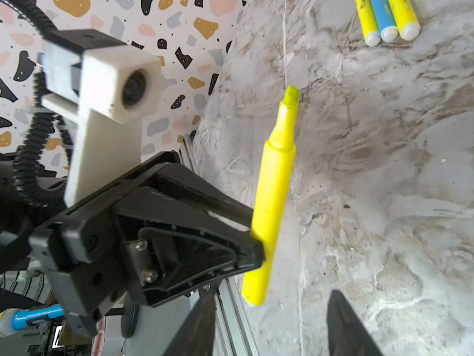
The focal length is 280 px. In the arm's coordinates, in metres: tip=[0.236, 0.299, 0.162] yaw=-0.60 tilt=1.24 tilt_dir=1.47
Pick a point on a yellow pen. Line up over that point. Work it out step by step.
Yellow pen: at (273, 192)
Spot straight below the gripper: (461, 308)
Error right in the picture ≈ -0.017 m
Error up in the picture ≈ 0.046 m
Picture right, in the arm's axes = (cos(yaw), sin(yaw)) = (cos(-0.60), sin(-0.60)) = (0.825, -0.565)
Picture up, in the arm's axes = (-sin(yaw), cos(yaw)) = (0.565, 0.825)
Move = error right * picture right + error up * picture up = -0.017 * (0.825, -0.565) + 0.046 * (0.565, 0.825) = (0.012, 0.048) m
New position = tip + move = (0.236, 0.299) + (0.012, 0.048) = (0.248, 0.347) m
Length of the move = sqrt(0.012^2 + 0.048^2) = 0.049 m
Lined up before moving (within 0.02 m)? 0.049 >= 0.02, so no
